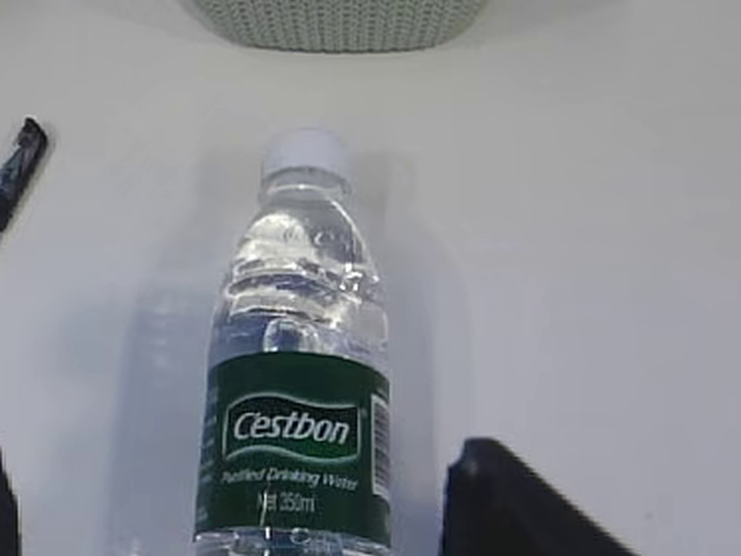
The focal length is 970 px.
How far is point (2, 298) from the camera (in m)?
0.383
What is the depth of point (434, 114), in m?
0.399
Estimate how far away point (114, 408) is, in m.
0.357
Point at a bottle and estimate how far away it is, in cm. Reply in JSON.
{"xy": [293, 537], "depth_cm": 27.5}
